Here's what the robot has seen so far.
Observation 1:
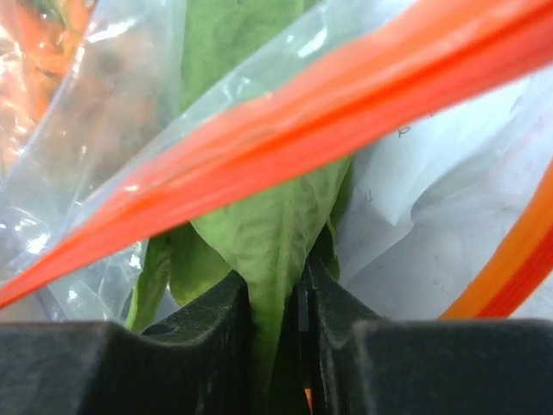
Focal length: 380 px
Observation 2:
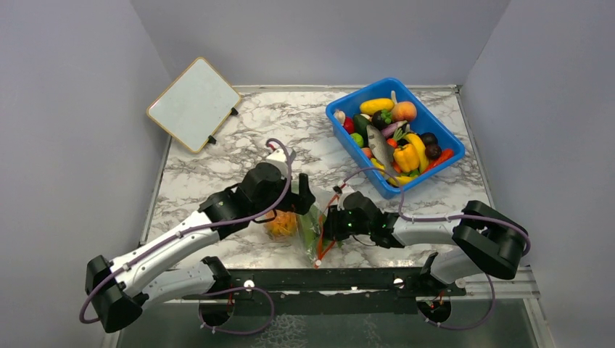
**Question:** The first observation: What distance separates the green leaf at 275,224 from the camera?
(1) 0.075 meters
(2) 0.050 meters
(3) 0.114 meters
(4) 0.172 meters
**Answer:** 3

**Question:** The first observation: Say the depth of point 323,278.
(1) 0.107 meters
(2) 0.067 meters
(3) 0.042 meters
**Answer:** 1

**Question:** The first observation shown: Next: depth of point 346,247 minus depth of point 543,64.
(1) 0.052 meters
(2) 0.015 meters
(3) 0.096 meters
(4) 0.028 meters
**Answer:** 1

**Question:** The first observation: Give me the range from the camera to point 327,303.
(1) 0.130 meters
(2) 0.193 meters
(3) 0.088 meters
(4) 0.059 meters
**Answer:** 3

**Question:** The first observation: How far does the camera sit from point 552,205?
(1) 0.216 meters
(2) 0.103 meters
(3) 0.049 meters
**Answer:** 2

